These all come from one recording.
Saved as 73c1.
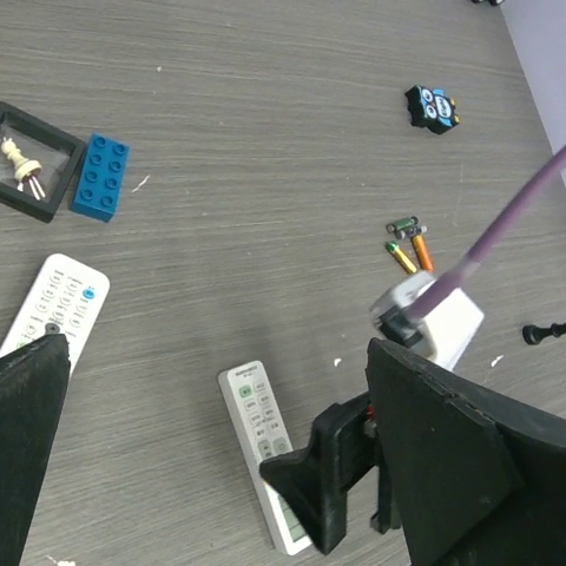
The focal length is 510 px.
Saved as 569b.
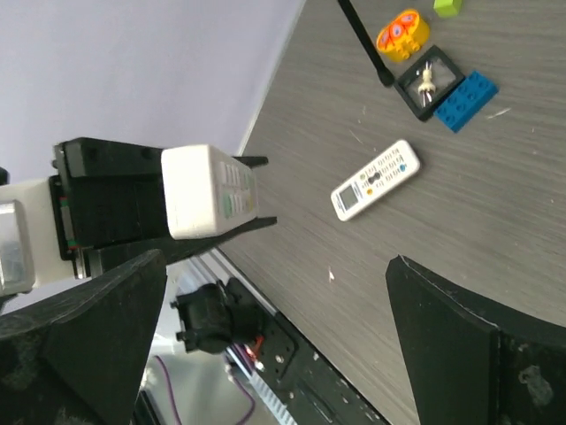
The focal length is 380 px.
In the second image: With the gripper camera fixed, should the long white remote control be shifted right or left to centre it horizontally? Left.
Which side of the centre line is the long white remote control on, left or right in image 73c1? Left.
